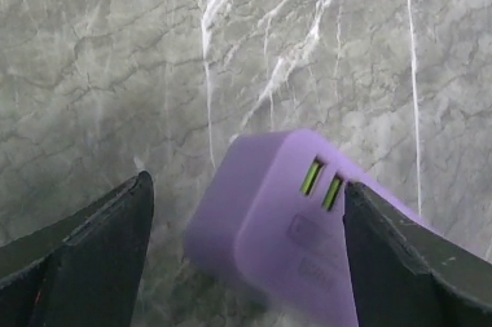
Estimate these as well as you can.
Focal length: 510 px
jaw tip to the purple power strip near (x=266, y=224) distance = 13 mm
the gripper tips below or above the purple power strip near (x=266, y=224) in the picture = above
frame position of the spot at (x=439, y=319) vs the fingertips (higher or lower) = lower
